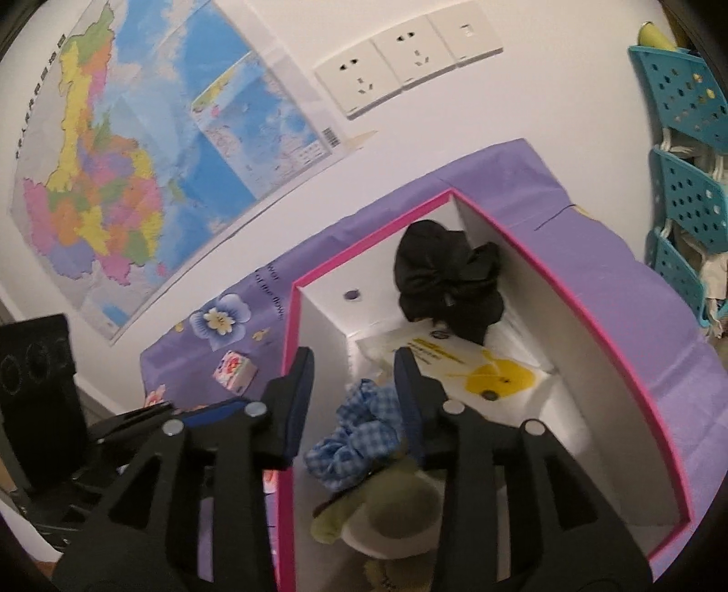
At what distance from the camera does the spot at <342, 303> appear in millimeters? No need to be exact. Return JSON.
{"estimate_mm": 288}
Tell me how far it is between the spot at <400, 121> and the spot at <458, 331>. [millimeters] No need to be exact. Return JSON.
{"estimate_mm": 278}
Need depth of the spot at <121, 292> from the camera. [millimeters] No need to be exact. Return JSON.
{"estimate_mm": 514}
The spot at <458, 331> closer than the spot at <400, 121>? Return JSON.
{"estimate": true}
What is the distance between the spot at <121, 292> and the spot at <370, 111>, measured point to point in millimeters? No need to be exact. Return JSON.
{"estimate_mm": 670}
